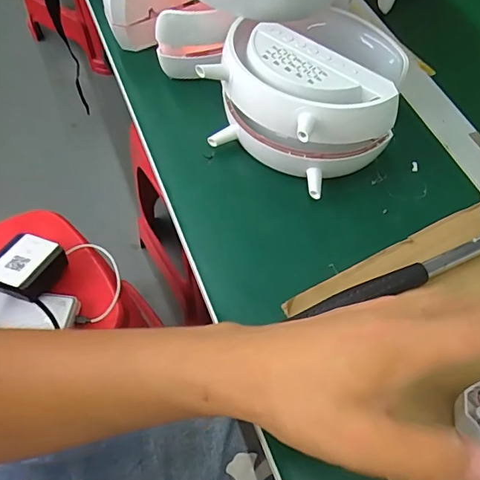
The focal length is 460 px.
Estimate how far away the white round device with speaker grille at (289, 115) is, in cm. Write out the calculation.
Edge pixels: (196, 71), (407, 71)
Physical size ≈ 17.3 cm
Size in the image = 407 − 196 = 211 px
Depth = focal length × physical size ÷ size in the image = 460 × 17.3 ÷ 211 = 37.7 cm
